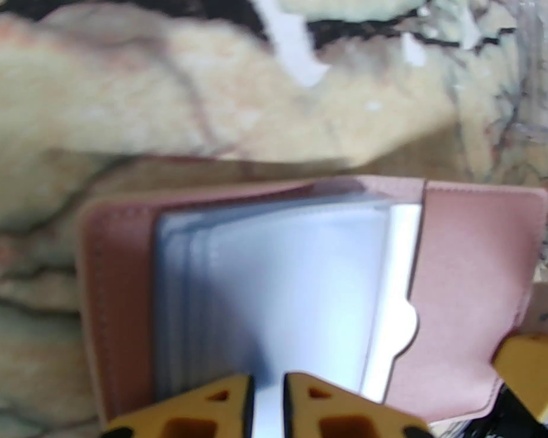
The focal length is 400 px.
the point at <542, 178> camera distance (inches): 11
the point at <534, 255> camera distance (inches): 5
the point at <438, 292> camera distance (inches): 5
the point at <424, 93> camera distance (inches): 5
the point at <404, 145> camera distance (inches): 5
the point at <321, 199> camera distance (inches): 4
